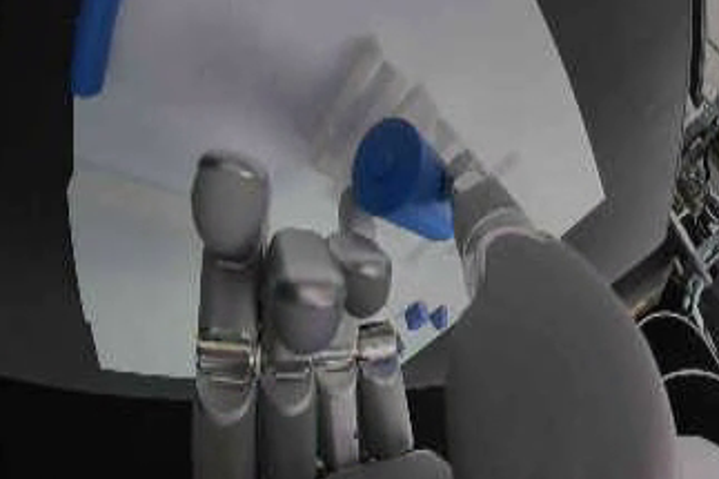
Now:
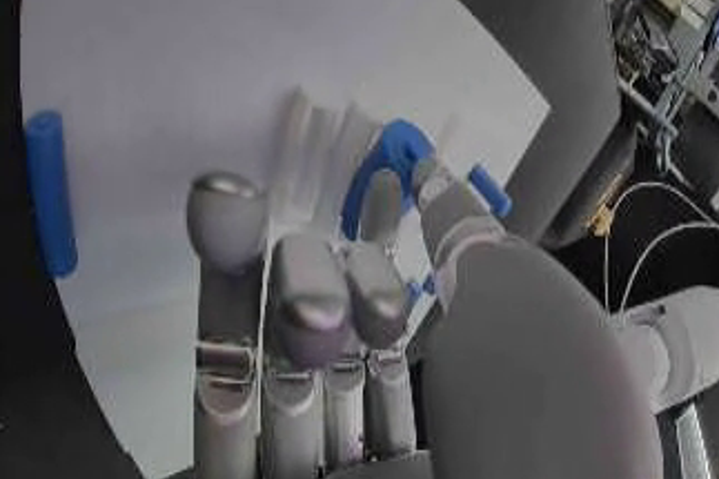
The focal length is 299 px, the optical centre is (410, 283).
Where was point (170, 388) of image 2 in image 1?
[151, 284]
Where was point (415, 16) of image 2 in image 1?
[506, 31]
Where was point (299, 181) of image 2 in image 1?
[344, 135]
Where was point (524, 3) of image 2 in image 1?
[610, 76]
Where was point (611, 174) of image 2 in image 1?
[637, 297]
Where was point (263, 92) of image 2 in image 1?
[338, 25]
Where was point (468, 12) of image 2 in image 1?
[557, 55]
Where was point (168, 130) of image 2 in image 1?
[233, 12]
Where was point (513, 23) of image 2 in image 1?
[594, 91]
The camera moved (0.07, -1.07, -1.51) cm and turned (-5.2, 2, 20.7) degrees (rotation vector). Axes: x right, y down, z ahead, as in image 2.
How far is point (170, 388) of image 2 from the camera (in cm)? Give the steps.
Match in image 1: (151, 284)
Lens distortion: too large to triangulate
Estimated depth ≈ 16.9 cm
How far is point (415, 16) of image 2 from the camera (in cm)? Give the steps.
Match in image 1: (506, 31)
Lens distortion: too large to triangulate
Estimated depth ≈ 12.9 cm
